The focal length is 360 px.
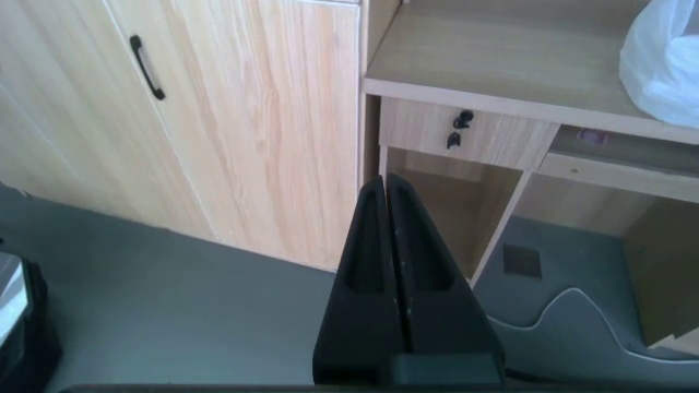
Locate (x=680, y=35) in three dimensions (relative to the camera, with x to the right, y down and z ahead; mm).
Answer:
(430, -220, 469)

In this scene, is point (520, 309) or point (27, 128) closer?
point (27, 128)

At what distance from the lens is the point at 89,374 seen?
84.6 cm

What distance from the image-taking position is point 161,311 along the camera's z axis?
0.94 m

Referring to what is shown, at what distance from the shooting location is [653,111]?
0.51 m

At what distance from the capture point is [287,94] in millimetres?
595

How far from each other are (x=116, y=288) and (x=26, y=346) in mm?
232

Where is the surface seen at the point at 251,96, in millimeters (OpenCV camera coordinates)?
(-168, -184, 614)

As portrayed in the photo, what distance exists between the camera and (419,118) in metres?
0.60

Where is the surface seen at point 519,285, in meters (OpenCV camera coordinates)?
(0.532, 0.256, 1.131)

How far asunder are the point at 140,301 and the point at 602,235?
1474 millimetres

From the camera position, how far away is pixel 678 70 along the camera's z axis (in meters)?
0.47

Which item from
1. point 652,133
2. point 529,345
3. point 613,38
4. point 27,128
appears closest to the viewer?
point 652,133

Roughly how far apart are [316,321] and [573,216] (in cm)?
94.6

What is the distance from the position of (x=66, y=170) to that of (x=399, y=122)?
88.5cm

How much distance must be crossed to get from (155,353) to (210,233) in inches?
12.61

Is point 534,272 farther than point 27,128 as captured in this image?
Yes

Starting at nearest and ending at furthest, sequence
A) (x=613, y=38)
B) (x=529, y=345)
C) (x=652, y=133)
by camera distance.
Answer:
1. (x=652, y=133)
2. (x=613, y=38)
3. (x=529, y=345)

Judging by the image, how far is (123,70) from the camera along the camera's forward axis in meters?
0.63

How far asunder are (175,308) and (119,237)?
0.32 metres

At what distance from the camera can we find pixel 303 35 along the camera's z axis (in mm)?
515

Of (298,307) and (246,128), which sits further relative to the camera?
(298,307)

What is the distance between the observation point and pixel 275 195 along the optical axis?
0.81 metres
